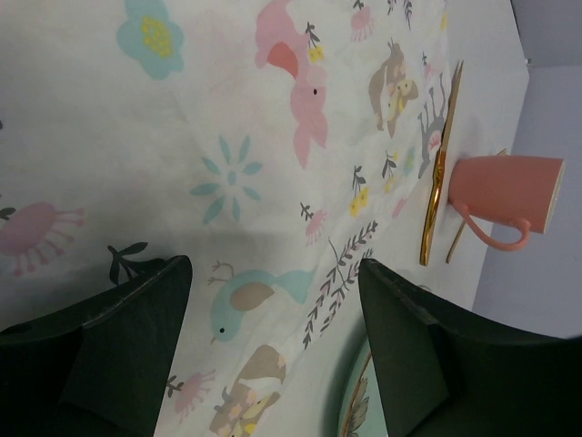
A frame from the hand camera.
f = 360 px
my fingertips and the cloth at (x=253, y=138), less than 83 millimetres apart? (Y/N) Y
